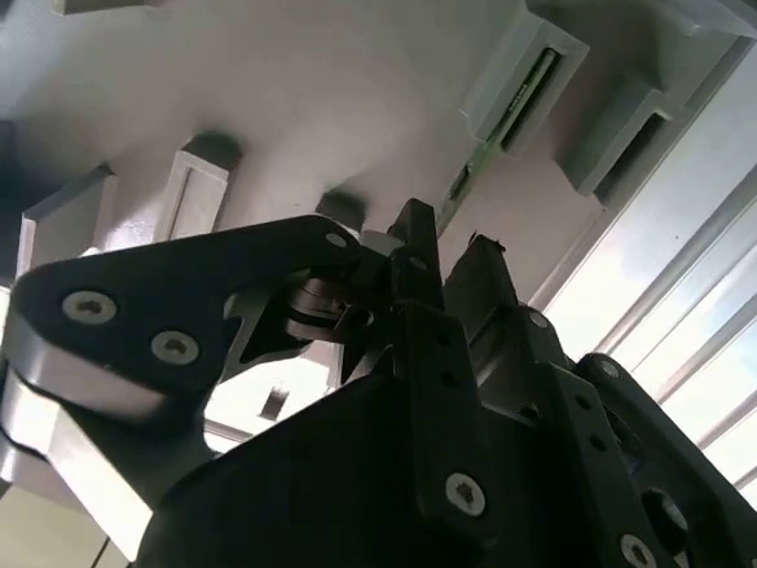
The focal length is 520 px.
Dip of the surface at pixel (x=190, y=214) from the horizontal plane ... 4°
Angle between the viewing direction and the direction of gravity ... 34°
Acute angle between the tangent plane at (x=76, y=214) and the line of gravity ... 2°
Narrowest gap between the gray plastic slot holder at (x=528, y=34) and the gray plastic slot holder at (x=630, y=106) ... 0.8 inches
